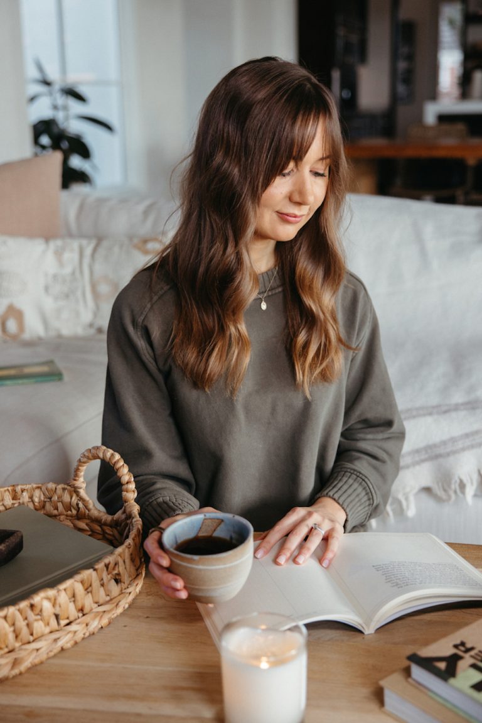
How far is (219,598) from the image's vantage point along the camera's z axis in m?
0.78

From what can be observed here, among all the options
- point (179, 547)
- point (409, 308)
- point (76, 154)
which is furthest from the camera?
point (76, 154)

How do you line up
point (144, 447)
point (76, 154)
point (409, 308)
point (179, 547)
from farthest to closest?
point (76, 154) > point (409, 308) > point (144, 447) > point (179, 547)

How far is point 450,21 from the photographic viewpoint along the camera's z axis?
9406 mm

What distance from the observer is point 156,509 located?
1.07 meters

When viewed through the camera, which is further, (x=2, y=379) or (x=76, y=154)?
(x=76, y=154)

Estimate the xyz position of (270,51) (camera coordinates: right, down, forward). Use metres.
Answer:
(0.24, -2.46, 6.21)

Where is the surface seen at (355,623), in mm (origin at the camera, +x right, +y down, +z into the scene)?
(123, 281, 839)

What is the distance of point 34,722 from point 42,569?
0.59 ft

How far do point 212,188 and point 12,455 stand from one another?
749 mm

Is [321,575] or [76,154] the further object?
[76,154]

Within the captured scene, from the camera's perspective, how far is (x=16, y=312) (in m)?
2.24

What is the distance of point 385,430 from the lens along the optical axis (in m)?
1.30

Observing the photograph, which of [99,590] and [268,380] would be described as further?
[268,380]

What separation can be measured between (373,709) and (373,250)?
1.56 m

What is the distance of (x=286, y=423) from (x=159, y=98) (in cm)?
440

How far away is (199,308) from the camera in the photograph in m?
1.14

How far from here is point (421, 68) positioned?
32.7ft

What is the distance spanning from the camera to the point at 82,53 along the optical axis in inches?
185

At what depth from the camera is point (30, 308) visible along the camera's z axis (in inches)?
88.5

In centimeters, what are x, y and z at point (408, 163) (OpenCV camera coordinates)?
(132, -156, 614)

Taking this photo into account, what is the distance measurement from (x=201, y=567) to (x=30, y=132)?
3.29m

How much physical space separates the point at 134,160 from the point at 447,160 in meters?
2.46
